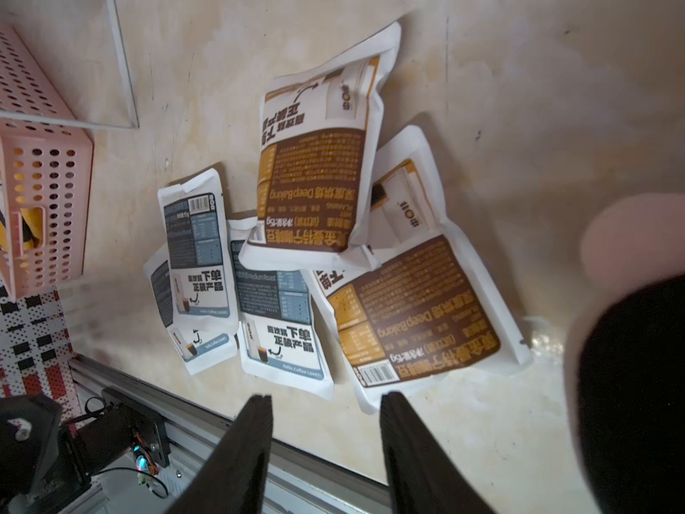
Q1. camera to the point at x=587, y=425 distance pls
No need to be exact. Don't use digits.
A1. eight centimetres

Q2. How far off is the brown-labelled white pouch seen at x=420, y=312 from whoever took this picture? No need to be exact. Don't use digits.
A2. fourteen centimetres

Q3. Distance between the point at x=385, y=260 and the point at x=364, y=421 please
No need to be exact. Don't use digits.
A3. twelve centimetres

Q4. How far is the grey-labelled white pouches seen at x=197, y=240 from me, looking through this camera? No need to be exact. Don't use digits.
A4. twenty-three centimetres

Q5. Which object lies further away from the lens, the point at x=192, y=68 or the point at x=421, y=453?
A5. the point at x=192, y=68

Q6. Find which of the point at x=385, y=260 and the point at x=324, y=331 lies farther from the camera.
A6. the point at x=324, y=331

